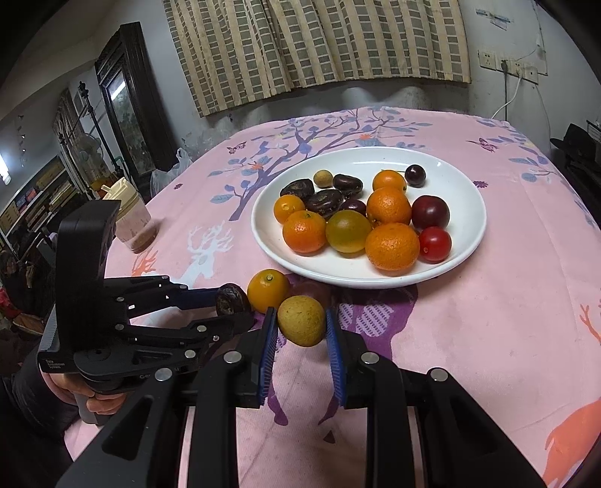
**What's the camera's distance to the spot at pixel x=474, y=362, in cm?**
roughly 11.6 cm

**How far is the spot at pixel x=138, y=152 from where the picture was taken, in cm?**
roughly 129.4 cm

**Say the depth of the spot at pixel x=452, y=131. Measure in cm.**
roughly 38.1 cm

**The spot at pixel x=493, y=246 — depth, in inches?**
roughly 6.8 in

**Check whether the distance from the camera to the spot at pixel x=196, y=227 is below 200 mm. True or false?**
false

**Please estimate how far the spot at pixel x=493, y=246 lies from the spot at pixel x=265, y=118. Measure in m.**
roughly 1.253 m

